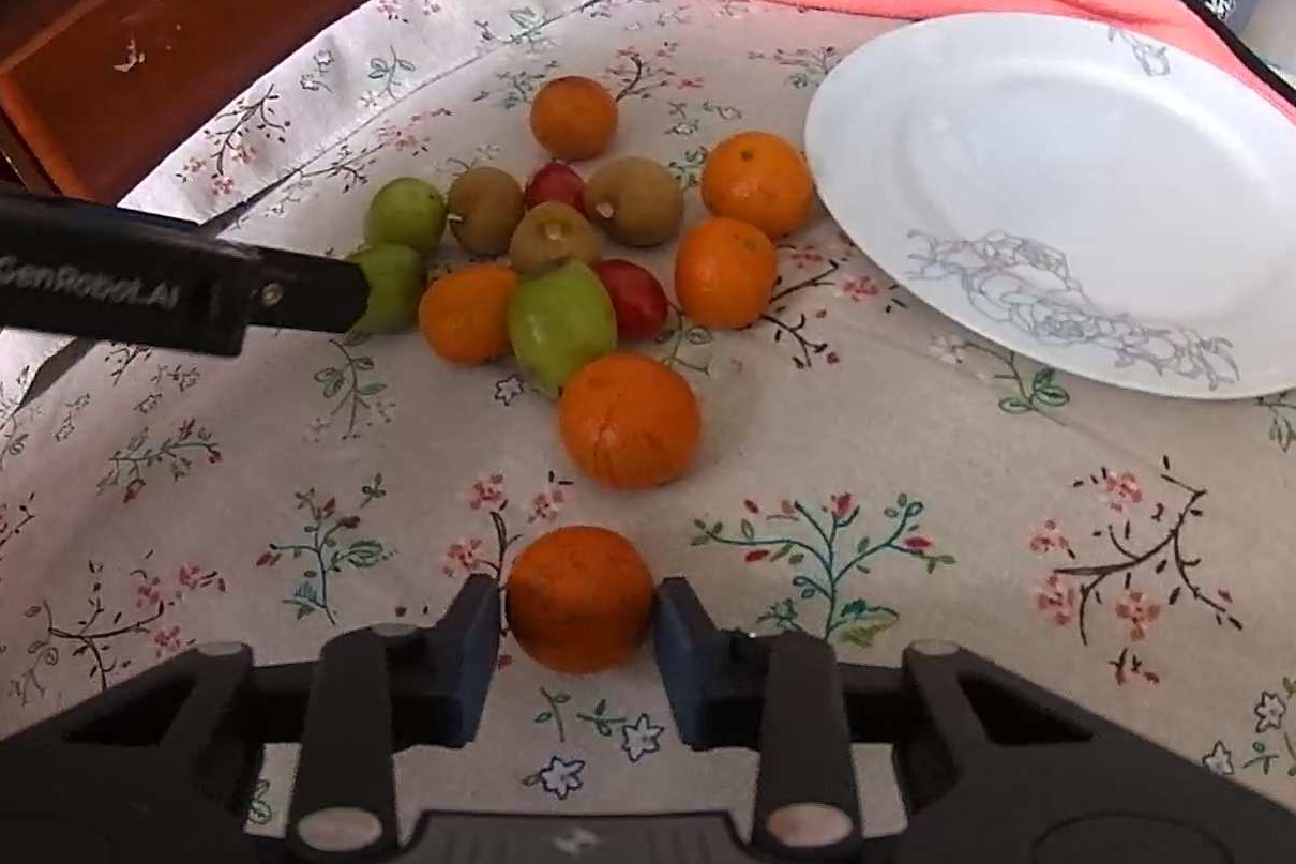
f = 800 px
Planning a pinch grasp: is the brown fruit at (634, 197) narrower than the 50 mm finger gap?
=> Yes.
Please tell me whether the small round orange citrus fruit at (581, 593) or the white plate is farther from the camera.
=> white plate
